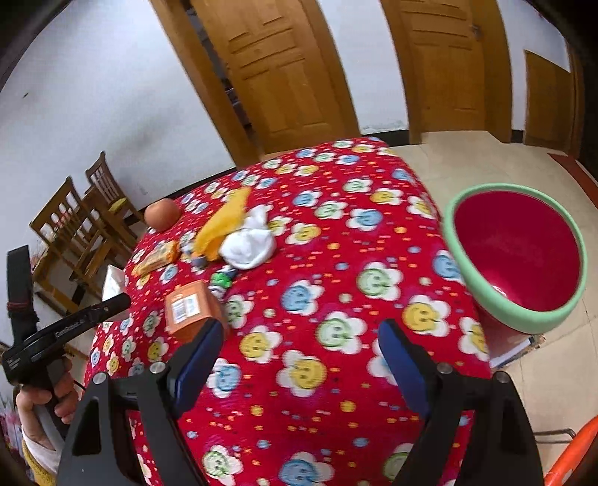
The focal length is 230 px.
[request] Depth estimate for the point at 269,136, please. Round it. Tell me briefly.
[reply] I'd say 1.8 m.
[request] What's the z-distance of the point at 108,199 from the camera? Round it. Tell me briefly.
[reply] About 1.4 m.
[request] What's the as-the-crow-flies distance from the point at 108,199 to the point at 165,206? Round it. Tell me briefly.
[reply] approx 1.8 m
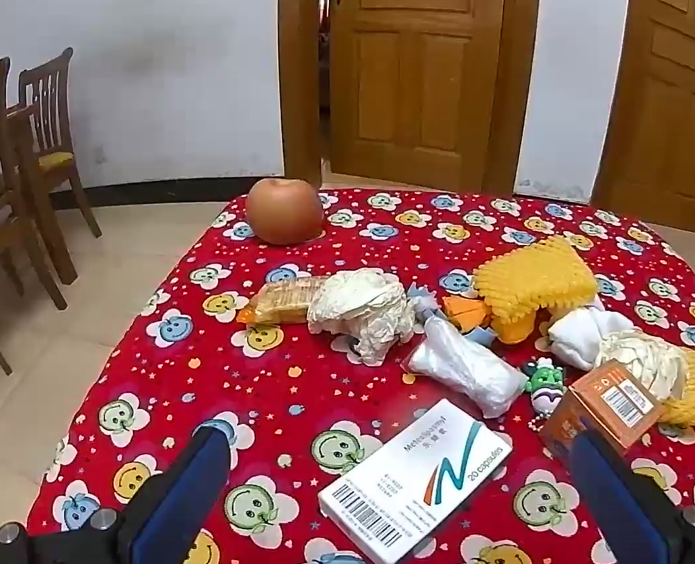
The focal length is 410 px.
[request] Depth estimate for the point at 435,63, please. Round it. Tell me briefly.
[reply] I'd say 1.6 m.
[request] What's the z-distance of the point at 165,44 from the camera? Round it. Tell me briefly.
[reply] About 1.5 m.
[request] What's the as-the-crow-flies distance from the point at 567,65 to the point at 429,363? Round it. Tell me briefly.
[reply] approx 1.5 m
